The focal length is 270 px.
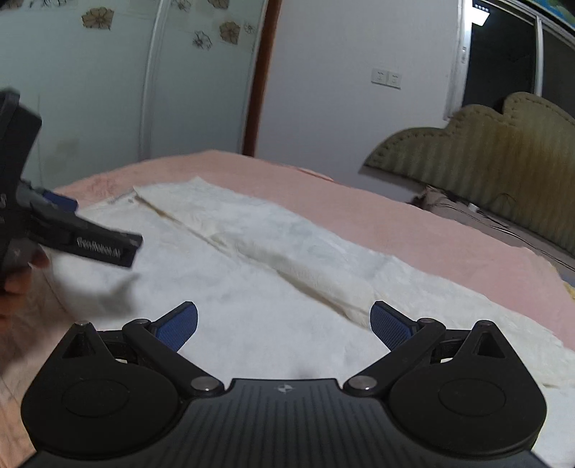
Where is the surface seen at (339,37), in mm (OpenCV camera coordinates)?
(316, -1222, 1244)

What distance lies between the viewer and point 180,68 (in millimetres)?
966

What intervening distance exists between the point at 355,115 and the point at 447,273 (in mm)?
1256

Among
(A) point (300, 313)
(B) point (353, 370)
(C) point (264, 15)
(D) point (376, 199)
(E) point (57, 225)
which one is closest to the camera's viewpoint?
(E) point (57, 225)

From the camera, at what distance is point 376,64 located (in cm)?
122.9

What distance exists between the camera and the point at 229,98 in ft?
4.431

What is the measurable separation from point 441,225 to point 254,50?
58.20 inches

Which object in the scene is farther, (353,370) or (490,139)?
(490,139)

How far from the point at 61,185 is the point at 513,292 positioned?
4.247 feet

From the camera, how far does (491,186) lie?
3.699 feet

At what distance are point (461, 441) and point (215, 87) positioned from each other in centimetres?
151.8

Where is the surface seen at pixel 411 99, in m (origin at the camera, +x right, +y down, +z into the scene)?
(0.694, -0.791, 1.222)

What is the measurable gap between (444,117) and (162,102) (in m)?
1.428

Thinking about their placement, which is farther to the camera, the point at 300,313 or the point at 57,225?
the point at 300,313

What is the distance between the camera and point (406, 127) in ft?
4.229

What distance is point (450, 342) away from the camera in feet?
0.259

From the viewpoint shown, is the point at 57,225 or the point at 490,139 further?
the point at 490,139

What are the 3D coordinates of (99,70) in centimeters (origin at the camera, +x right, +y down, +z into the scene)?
(-65.7, -60.2, 61.9)

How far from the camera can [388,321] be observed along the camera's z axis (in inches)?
4.54

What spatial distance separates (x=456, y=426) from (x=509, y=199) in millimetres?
1627

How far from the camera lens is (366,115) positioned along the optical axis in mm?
1363

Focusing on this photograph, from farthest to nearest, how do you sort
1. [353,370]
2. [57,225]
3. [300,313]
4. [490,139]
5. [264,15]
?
[264,15] > [490,139] > [300,313] > [353,370] > [57,225]

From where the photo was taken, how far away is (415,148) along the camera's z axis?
127.6cm
